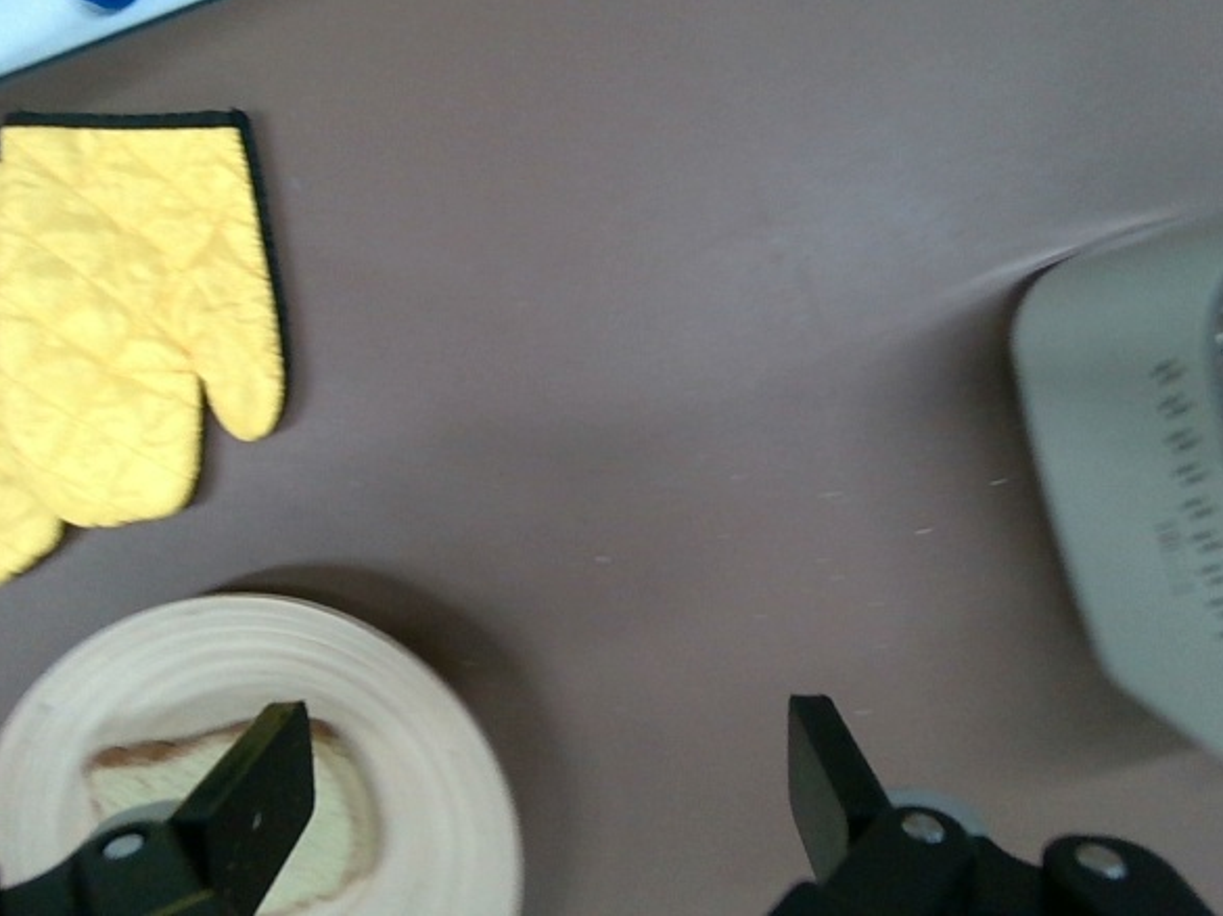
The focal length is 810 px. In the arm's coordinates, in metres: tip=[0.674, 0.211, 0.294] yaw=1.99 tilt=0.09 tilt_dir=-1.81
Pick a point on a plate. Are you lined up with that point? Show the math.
Plate: at (433, 791)
Going straight down, the gripper lands at: (619, 491)
Gap right in the picture ≈ -0.105 m
Gap up in the picture ≈ -0.164 m
Picture right, in the arm's axes = (cos(yaw), sin(yaw)) = (cos(1.99), sin(1.99)) = (-0.407, 0.913)
Picture up, in the arm's axes = (-sin(yaw), cos(yaw)) = (-0.913, -0.407)
Move = gap right × picture right + gap up × picture up = -0.105 × (-0.407, 0.913) + (-0.164) × (-0.913, -0.407) = (0.192, -0.029) m
New position = tip + move = (0.674, 0.211) + (0.192, -0.029) = (0.866, 0.182) m
Distance to move = √(0.192² + (-0.029)²) = 0.194 m
Lined up (within 0.02 m)? 0.194 ≥ 0.02, so no
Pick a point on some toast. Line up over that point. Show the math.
Toast: at (345, 816)
Going straight down, the gripper lands at: (619, 491)
Gap right in the picture ≈ -0.153 m
Gap up in the picture ≈ -0.176 m
Picture right, in the arm's axes = (cos(yaw), sin(yaw)) = (cos(1.99), sin(1.99)) = (-0.407, 0.913)
Picture up, in the arm's axes = (-sin(yaw), cos(yaw)) = (-0.913, -0.407)
Move = gap right × picture right + gap up × picture up = -0.153 × (-0.407, 0.913) + (-0.176) × (-0.913, -0.407) = (0.223, -0.068) m
New position = tip + move = (0.674, 0.211) + (0.223, -0.068) = (0.897, 0.143) m
Distance to move = √(0.223² + (-0.068)²) = 0.233 m
Lined up already (within 0.02 m)? 0.233 ≥ 0.02, so no
